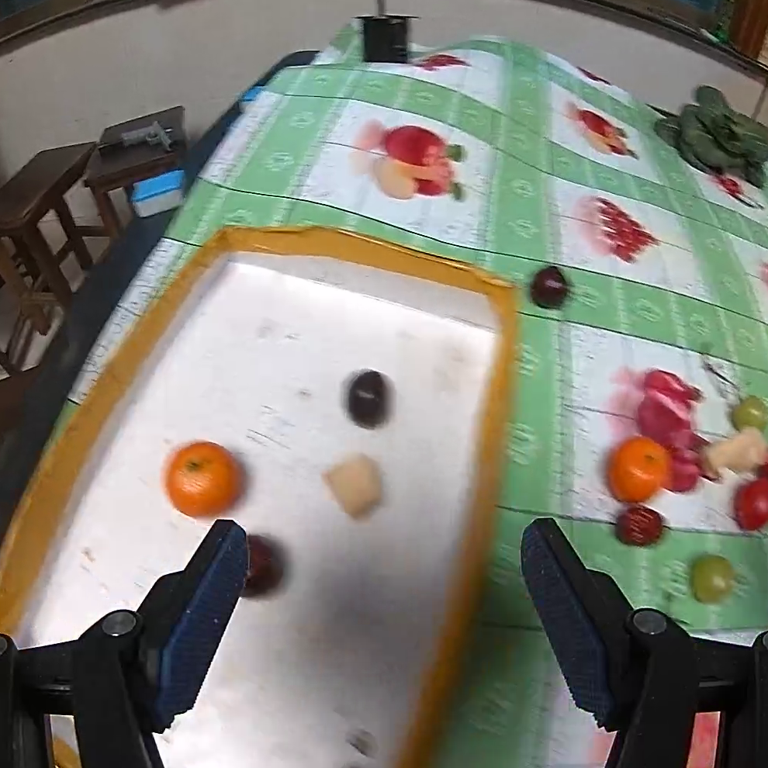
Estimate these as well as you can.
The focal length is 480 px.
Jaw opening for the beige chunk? 2.4 cm
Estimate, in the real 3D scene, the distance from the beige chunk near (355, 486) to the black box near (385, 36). 49.6 cm
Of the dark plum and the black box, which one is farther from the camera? The black box
